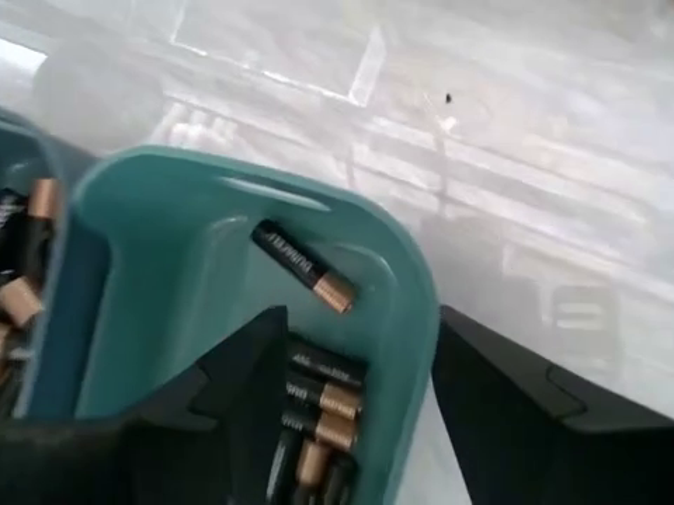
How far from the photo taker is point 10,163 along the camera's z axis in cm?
18.3

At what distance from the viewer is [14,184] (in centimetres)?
18.9

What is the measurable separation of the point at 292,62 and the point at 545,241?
0.109 metres

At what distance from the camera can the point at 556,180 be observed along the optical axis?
5.93 inches

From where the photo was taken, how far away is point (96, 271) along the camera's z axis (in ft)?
0.440

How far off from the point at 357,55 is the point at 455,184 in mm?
58

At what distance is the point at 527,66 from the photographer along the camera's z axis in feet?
0.498

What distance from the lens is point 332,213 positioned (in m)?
0.133

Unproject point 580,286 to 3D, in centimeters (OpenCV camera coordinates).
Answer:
(7.8, 1.1, 14.9)

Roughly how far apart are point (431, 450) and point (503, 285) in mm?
63

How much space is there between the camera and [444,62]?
0.518ft

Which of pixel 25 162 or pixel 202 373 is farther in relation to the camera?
pixel 25 162

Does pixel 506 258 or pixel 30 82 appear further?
pixel 30 82

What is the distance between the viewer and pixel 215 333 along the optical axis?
168 mm

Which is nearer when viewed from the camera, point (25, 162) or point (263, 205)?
point (263, 205)

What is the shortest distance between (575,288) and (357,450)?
88 millimetres

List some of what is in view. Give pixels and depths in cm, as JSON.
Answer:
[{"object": "loose dark battery", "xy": [302, 267], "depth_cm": 15.0}, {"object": "green tray", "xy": [174, 230], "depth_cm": 15.4}]

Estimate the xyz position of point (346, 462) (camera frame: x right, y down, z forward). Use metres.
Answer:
(0.003, 0.068, 0.149)
